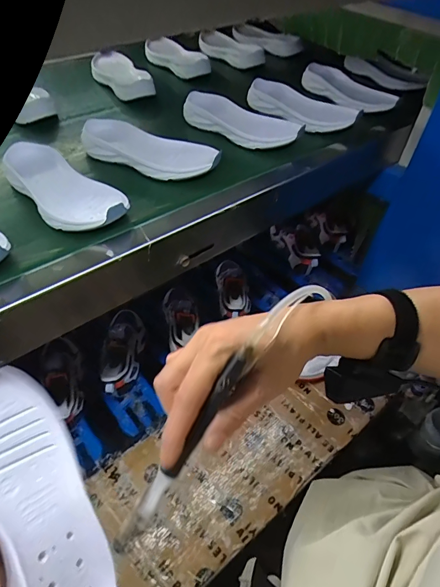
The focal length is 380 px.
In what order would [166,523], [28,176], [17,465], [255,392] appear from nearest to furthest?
[255,392] < [17,465] < [28,176] < [166,523]

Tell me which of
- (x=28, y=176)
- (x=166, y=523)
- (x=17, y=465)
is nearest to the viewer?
(x=17, y=465)

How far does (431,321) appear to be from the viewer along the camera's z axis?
0.318 metres

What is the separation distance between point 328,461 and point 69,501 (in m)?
0.469

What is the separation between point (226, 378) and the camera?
260 mm

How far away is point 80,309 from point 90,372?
0.153 metres

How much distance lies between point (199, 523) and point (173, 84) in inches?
31.58

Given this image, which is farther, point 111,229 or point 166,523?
point 166,523

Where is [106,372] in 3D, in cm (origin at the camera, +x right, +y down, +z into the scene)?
(-20.4, 14.2, 68.0)

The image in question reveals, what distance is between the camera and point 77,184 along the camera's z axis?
1.602ft

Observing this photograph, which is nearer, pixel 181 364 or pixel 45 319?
pixel 181 364

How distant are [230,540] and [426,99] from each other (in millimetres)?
758

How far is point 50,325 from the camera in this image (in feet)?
2.374

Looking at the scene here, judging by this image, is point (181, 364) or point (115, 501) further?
point (115, 501)

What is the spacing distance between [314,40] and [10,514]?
2.680ft

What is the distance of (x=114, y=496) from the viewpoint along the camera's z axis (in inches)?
23.41

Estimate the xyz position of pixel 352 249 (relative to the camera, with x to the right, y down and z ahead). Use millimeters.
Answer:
(324, -109, 925)

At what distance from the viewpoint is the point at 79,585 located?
30.1 cm

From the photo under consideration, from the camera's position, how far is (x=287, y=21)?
2.332ft

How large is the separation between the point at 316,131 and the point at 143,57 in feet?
1.322

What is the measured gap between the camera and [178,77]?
0.744 m

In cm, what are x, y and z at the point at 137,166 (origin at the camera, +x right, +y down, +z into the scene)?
(-11.8, -18.1, 53.8)

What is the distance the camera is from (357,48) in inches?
25.91
